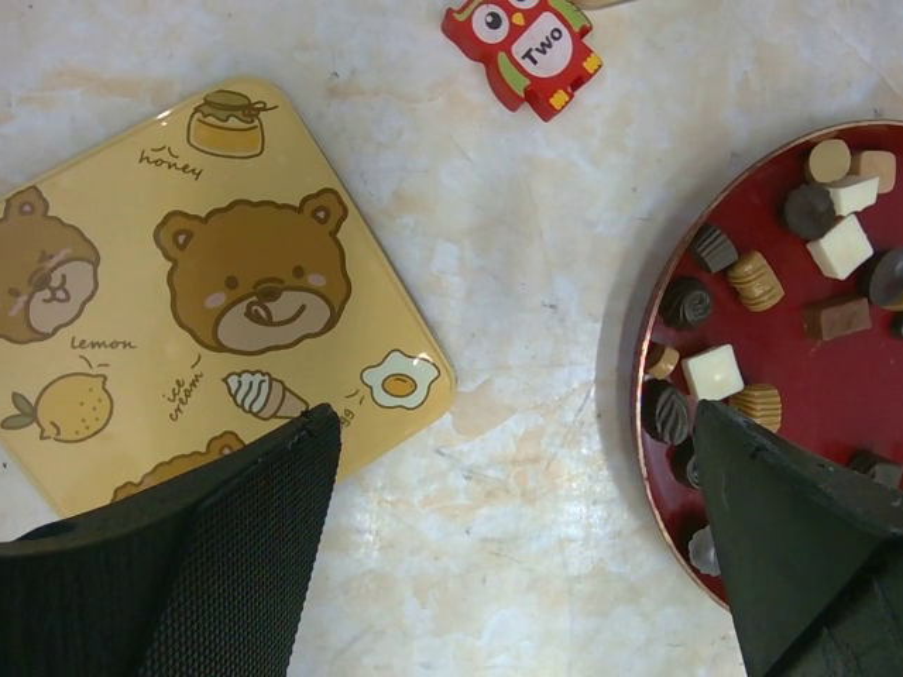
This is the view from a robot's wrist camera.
Query: To set a cup at the far right of the pair in the image, next to which object should it go, the brown block at 837,318 or the chocolate at 662,401?
Result: the brown block
Query: To help a person at the camera spot the brown block at 837,318, should I tell them it's left or right of the chocolate at 662,401?
Result: right
